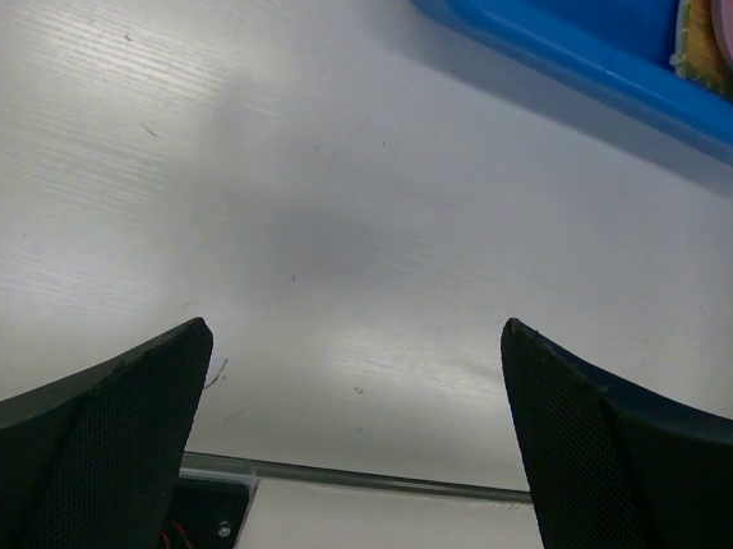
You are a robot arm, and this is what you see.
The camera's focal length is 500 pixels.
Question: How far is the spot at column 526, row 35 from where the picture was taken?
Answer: The camera is 23.6 cm from the spot at column 526, row 35.

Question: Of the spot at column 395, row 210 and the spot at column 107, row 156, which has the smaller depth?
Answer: I'd say the spot at column 107, row 156.

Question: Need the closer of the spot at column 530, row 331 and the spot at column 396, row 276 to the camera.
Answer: That would be the spot at column 530, row 331.

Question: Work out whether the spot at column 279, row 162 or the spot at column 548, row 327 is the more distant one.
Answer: The farther one is the spot at column 548, row 327.

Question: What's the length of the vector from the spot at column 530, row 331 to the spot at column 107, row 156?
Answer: Around 31.0 cm.

